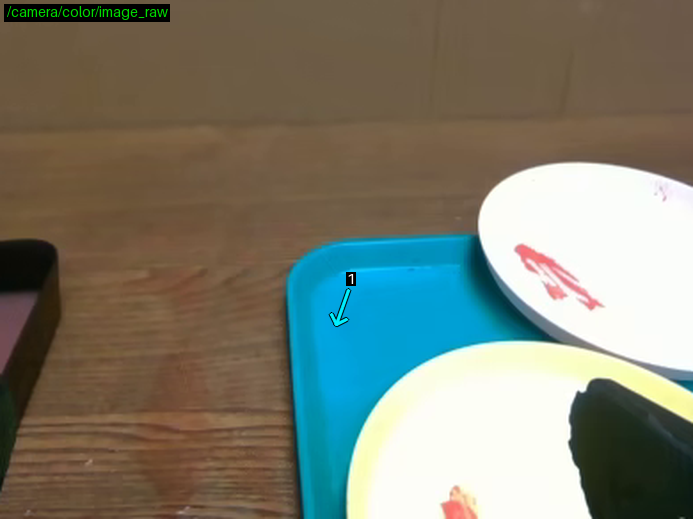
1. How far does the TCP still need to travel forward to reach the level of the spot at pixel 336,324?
around 209 millimetres
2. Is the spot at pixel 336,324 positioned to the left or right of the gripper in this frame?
right
